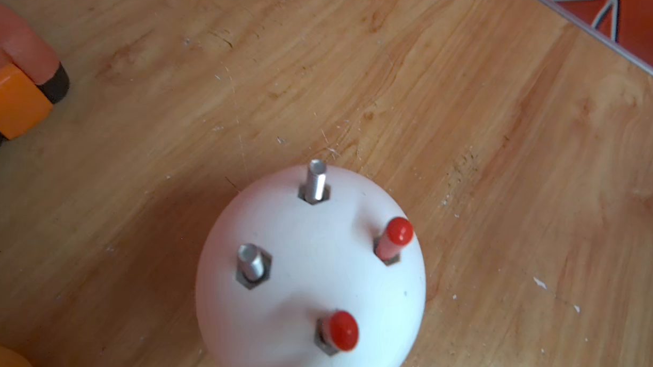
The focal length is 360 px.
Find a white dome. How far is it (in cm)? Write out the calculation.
Position in the image: (327, 269)
Edge pixels: (216, 221), (408, 353)
Size in the image = sqrt((408 - 216)**2 + (353 - 221)**2) = 233 px
Physical size ~ 10.0 cm
Distance = focal length * physical size / size in the image = 360 * 10.0 / 233 = 15.5 cm
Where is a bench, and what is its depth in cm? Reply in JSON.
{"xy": [505, 158], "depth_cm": 32.9}
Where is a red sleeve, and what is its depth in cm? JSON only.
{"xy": [341, 330], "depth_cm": 11.7}
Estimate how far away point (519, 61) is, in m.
0.381
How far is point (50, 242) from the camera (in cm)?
23.4
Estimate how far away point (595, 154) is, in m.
0.351
